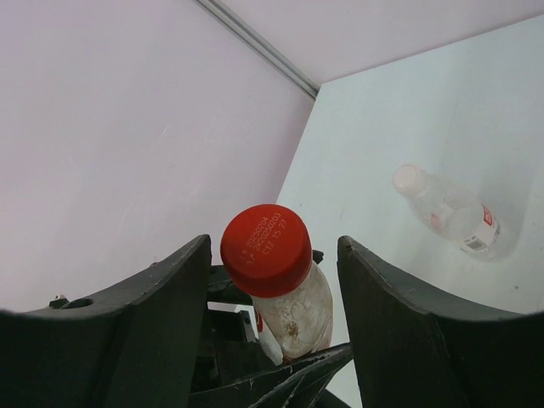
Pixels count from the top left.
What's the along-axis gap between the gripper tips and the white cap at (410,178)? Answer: About 15.3 centimetres.
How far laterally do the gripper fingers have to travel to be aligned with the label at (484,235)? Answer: About 25.1 centimetres right.
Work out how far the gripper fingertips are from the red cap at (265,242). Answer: About 0.7 centimetres.
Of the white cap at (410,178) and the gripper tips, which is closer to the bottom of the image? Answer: The gripper tips are closer to the bottom edge than the white cap at (410,178).
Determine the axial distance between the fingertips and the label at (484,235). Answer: 13.9 centimetres in the pointing direction.
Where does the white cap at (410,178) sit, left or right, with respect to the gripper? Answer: Right, judging by the image.
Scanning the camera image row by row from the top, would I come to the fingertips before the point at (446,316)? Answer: Yes.
